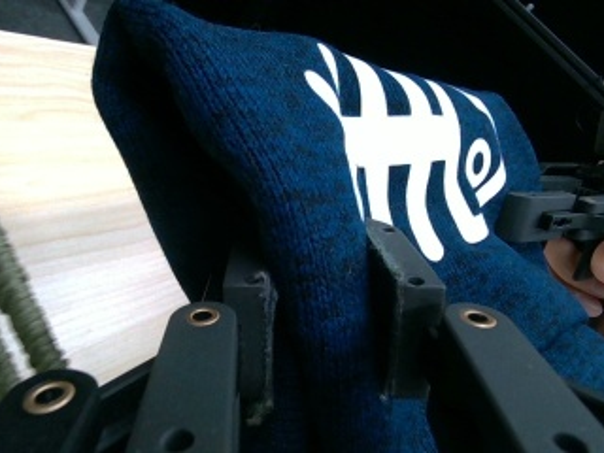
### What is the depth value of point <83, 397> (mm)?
54 millimetres.

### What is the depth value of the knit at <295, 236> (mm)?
78 millimetres.

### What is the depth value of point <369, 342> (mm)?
84 millimetres.

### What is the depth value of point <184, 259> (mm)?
97 millimetres.

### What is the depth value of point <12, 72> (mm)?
342 millimetres.

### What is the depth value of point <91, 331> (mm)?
254 millimetres.

